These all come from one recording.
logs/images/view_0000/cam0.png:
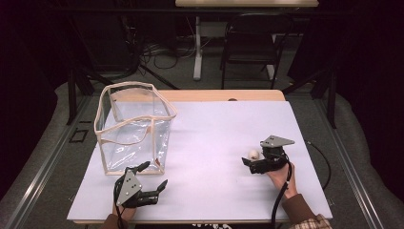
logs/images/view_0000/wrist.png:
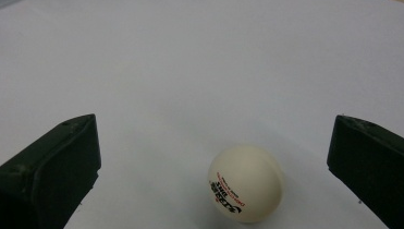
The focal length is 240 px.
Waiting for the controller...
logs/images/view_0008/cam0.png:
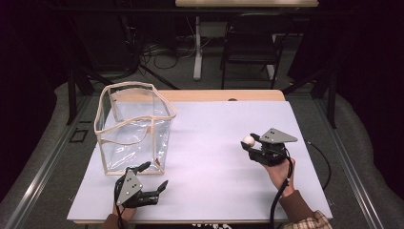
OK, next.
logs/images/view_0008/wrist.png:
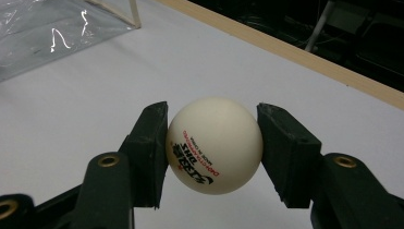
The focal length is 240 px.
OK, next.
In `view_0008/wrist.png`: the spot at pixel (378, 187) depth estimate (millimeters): 59
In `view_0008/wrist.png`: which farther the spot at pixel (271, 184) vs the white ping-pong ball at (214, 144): spot at pixel (271, 184)
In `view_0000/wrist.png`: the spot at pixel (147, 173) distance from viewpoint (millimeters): 151
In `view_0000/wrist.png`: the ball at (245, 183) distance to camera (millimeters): 109
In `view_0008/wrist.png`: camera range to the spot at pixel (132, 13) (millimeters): 419
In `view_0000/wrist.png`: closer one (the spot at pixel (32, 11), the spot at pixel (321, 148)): spot at pixel (321, 148)
